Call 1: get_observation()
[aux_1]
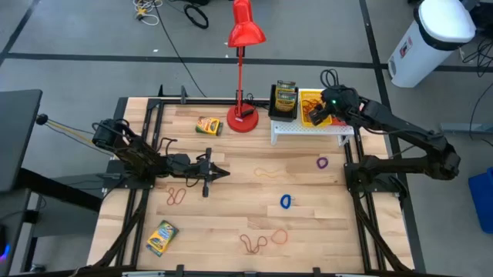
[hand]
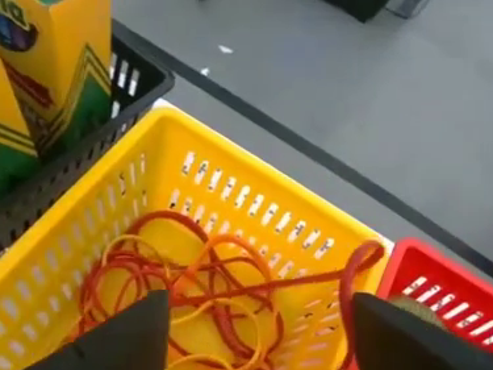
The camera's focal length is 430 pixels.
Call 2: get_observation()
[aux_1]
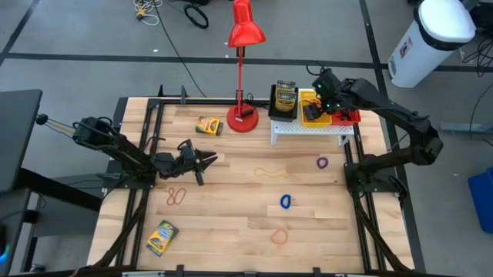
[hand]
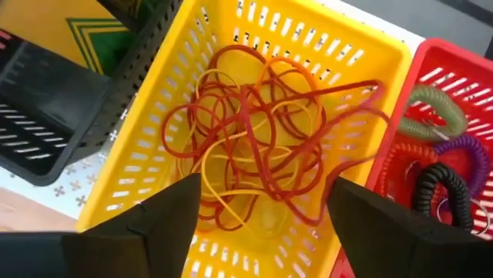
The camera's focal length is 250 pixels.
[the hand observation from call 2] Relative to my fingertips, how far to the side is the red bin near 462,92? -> Right 11.5 centimetres
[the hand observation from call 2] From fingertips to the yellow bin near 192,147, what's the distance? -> 6.7 centimetres
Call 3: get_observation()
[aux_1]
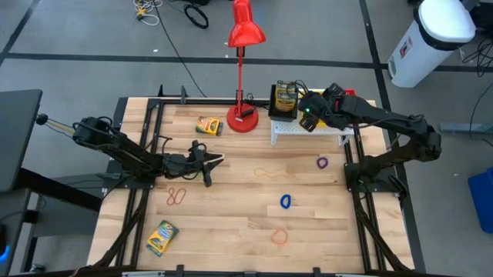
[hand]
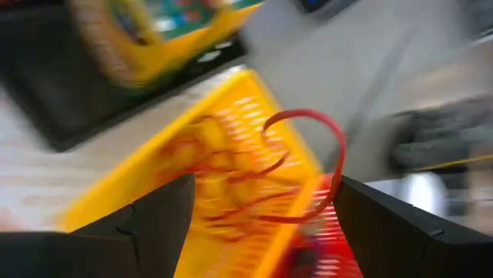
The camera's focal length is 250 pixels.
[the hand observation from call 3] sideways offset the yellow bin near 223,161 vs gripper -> Left 2.9 centimetres
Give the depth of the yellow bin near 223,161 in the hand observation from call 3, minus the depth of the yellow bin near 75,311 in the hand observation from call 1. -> 4.6 centimetres
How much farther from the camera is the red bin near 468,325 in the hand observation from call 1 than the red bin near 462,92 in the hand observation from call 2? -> 4.7 centimetres
